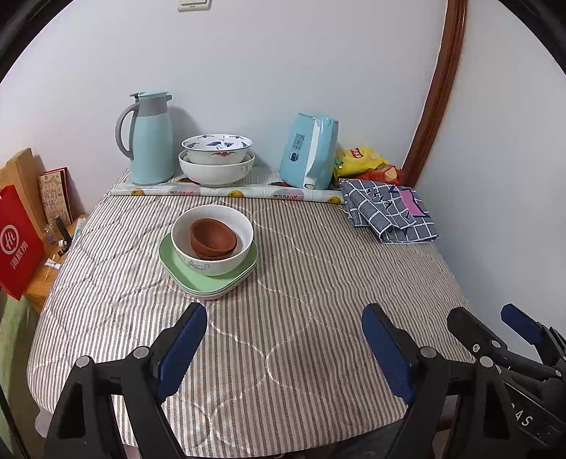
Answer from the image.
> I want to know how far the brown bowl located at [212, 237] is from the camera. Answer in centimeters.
~34 centimeters
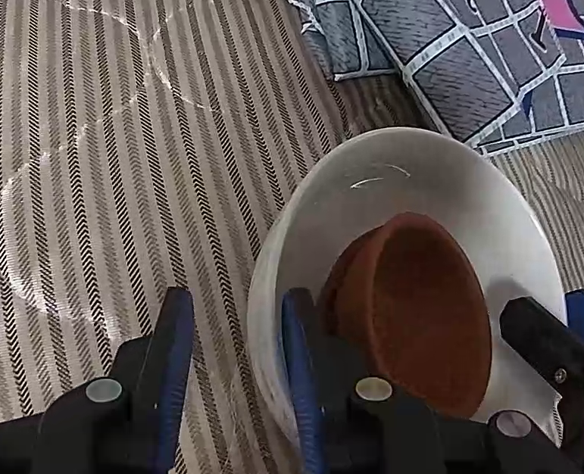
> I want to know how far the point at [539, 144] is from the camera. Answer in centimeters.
~29 centimeters
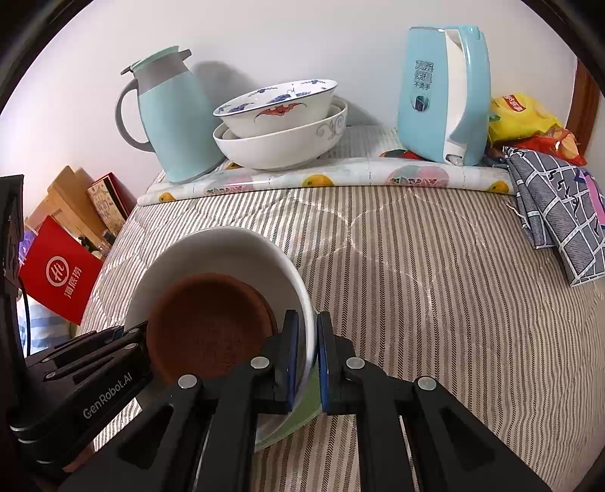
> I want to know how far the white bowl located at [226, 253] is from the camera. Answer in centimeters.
~14 centimeters
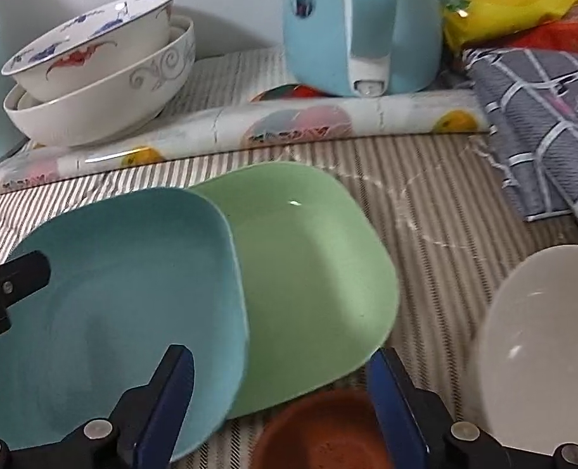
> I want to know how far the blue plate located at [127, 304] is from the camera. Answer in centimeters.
~19 centimeters
